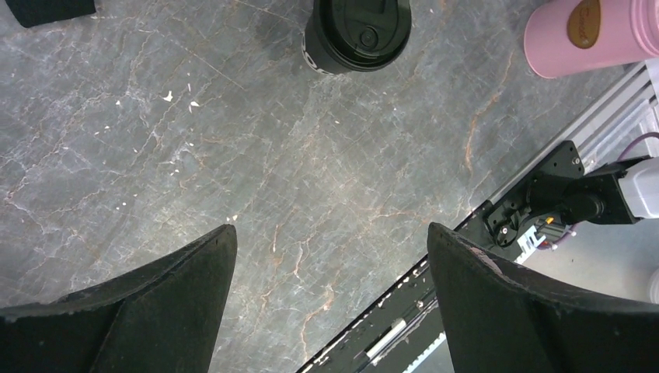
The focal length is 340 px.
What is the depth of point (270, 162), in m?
0.39
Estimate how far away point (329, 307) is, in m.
0.43
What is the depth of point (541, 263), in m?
0.56
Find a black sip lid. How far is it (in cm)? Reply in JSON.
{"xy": [367, 25], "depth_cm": 27.5}
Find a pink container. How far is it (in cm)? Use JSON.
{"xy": [609, 26], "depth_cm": 37.6}
